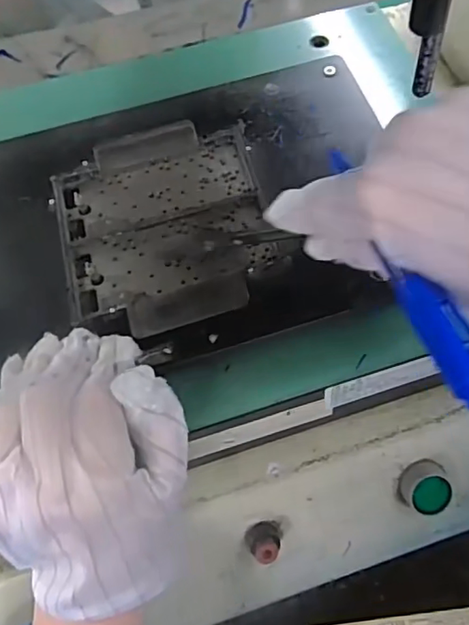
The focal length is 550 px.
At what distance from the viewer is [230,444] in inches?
12.10

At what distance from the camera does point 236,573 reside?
0.33 metres

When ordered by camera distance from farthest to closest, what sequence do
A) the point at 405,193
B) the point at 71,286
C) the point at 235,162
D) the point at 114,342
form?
the point at 235,162 > the point at 71,286 > the point at 114,342 > the point at 405,193

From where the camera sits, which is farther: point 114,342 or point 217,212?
point 217,212

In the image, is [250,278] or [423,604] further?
[423,604]

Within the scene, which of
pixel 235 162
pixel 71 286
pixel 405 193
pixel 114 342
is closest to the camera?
pixel 405 193

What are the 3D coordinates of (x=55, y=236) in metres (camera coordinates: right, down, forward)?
(-0.095, -0.042, 0.306)

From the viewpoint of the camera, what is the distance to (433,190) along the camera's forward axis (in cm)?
15.4

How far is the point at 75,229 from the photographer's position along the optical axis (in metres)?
0.32

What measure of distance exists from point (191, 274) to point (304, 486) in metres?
0.14

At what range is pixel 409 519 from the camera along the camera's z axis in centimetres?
33.5

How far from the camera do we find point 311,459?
0.33m

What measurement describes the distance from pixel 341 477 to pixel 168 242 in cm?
17.1

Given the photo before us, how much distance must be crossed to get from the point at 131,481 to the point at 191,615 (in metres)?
0.14

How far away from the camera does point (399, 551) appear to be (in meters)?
0.34

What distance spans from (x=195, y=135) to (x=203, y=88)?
38mm

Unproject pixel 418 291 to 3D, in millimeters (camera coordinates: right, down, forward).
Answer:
(59, -7, 168)

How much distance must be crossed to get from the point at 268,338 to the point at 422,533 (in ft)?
0.58

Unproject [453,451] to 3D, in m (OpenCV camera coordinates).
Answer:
(0.135, 0.084, 0.327)

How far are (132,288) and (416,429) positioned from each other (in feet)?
0.61

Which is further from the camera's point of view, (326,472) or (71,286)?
(326,472)

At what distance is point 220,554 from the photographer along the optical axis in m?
0.33

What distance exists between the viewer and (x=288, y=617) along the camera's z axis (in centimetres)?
33.5
